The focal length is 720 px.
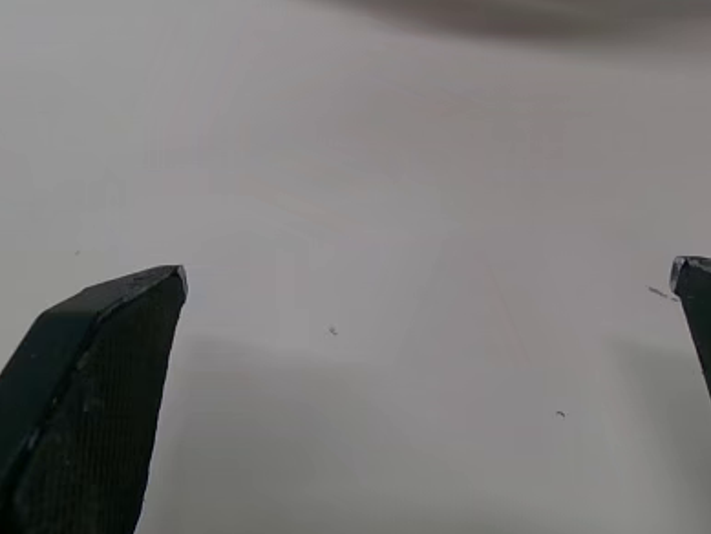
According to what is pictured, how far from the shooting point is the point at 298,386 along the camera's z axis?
112mm

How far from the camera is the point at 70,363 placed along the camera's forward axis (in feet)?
0.224

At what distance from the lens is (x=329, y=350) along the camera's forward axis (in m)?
0.119

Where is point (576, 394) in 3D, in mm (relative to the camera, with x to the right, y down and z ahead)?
(36, 20, 117)

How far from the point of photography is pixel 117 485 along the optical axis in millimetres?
78

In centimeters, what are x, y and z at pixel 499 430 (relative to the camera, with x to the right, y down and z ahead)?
(2.3, 2.5, 11.4)

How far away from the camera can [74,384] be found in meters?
0.067

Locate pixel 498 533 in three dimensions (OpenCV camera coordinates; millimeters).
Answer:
(20, 37, 102)

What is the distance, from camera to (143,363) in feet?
0.284

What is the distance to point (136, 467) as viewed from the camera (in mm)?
84

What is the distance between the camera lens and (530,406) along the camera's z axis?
116 millimetres

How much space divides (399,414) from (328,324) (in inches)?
0.77

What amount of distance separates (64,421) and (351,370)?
0.189ft

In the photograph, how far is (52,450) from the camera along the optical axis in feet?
0.208
